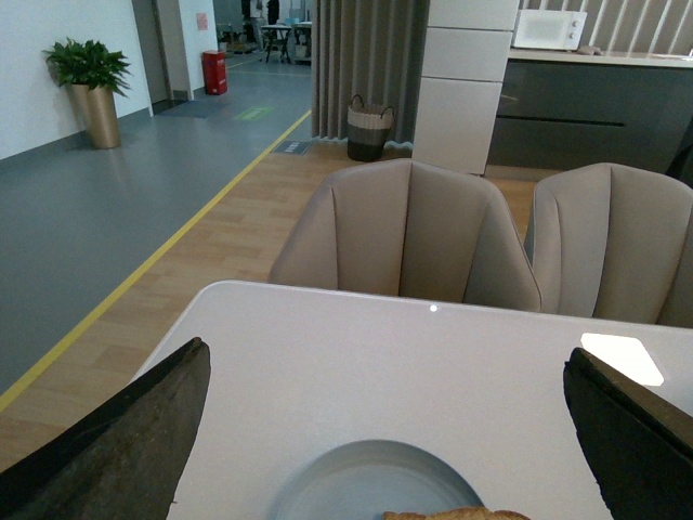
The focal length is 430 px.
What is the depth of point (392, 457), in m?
0.464
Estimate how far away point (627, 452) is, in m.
0.079
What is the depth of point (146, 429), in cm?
7.3
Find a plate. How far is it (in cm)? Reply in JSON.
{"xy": [347, 483], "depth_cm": 44.0}
